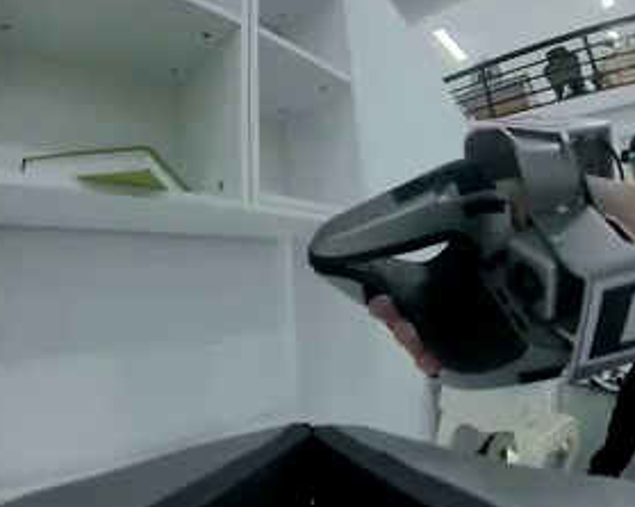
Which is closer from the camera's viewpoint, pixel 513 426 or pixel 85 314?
pixel 85 314

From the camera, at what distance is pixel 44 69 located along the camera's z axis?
0.469 m

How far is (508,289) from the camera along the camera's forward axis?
0.144 m

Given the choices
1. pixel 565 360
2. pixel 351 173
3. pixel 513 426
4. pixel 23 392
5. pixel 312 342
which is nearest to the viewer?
pixel 565 360

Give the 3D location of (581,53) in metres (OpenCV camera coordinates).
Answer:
(3.303, -2.532, 3.335)

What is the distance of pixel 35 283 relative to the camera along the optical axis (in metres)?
0.462

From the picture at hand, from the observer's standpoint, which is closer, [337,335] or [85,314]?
[85,314]

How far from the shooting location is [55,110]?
1.601ft

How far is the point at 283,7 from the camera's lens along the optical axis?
2.649ft

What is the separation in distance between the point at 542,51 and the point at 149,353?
5379 mm

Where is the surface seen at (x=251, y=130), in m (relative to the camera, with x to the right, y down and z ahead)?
(-0.100, -0.189, 0.504)

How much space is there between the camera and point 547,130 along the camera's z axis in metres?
0.138

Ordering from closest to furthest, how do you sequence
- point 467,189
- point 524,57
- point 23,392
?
point 467,189 → point 23,392 → point 524,57

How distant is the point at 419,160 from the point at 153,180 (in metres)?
1.320

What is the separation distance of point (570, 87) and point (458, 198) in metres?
5.049

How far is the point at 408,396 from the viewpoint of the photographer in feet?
3.845

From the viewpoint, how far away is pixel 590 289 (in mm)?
99

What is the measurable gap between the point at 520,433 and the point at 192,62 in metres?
1.424

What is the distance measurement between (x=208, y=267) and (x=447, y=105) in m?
1.831

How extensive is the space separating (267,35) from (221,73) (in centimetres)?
10.8

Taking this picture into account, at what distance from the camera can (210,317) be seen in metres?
0.690

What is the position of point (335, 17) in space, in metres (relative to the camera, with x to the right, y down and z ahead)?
(0.045, -0.578, 0.743)

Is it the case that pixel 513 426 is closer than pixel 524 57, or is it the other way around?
pixel 513 426
